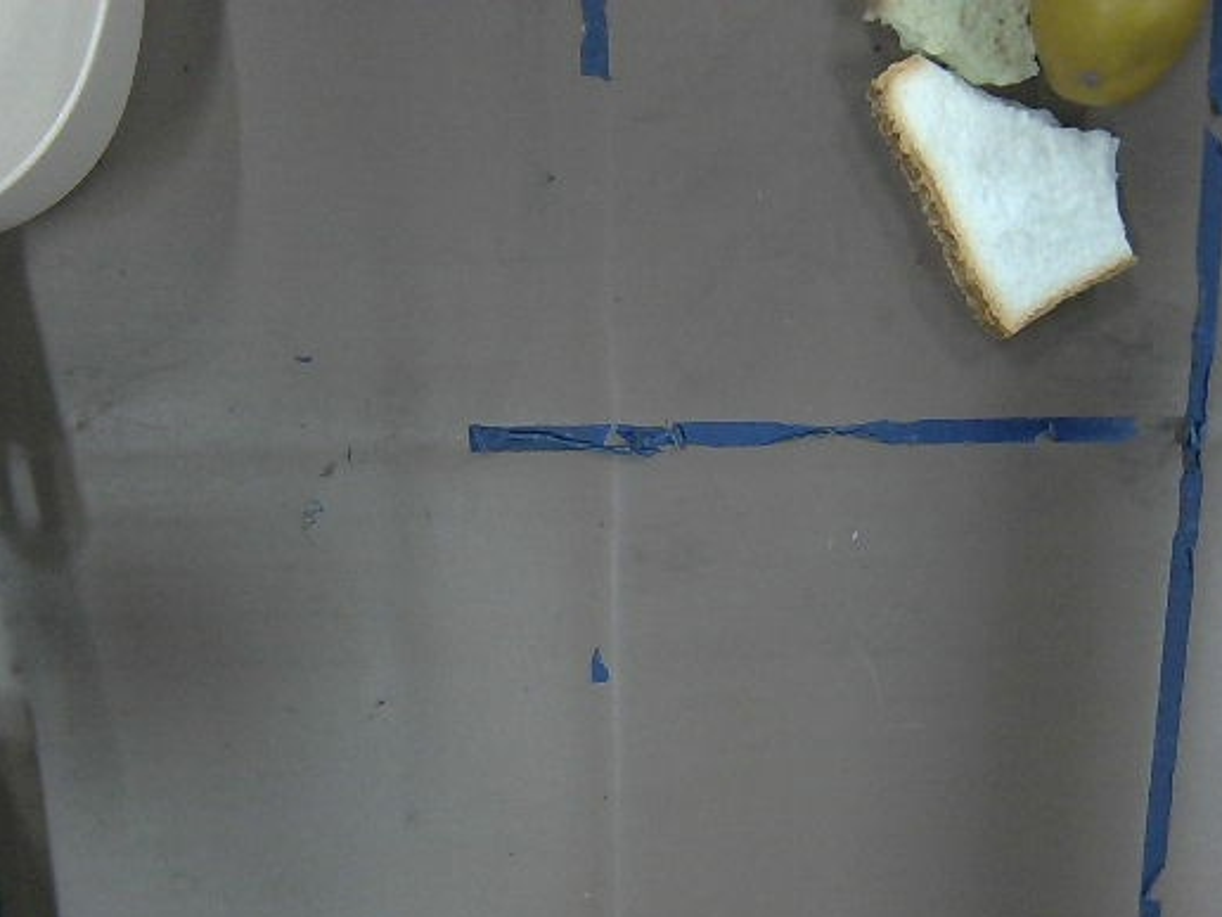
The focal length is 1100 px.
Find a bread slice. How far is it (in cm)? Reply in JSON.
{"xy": [1017, 188], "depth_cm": 40.9}
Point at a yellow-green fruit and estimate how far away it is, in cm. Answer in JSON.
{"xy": [1107, 48], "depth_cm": 36.7}
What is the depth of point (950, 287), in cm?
43.2
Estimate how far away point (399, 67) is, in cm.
41.5
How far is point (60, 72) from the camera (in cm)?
41.4
